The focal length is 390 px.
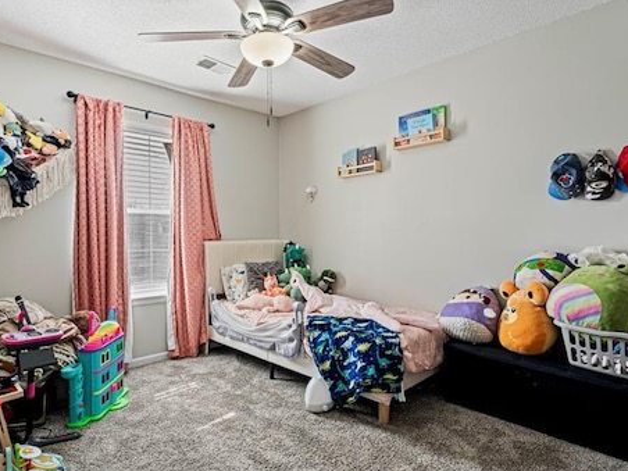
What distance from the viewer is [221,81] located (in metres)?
3.59

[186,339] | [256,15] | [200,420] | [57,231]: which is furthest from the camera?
[186,339]

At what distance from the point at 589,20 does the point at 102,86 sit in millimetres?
3713

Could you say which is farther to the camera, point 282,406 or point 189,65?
point 189,65

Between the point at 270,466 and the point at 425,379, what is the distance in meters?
1.32

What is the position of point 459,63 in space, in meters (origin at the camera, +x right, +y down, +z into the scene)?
(1.17, -1.38, 3.05)

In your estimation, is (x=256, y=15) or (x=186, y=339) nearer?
(x=256, y=15)

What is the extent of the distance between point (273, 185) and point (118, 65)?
198 cm

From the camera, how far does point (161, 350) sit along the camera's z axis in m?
3.76

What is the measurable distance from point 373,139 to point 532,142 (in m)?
1.45

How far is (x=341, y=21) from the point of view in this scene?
1998 mm

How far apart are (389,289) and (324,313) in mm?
836

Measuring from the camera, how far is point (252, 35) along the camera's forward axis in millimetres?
2062

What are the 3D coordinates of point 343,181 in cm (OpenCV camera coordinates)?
(32, -56, 401)

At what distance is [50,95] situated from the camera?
311 cm

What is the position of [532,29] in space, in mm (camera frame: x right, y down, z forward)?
(1535, -1440, 2655)

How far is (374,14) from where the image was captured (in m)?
1.92

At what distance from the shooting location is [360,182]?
3.85m

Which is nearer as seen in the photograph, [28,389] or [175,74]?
[28,389]

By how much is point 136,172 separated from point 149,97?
0.71m

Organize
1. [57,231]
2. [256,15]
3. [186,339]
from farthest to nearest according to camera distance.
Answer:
[186,339]
[57,231]
[256,15]

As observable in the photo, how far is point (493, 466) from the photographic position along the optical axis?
1.97 m

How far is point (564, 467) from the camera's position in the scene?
1935 millimetres
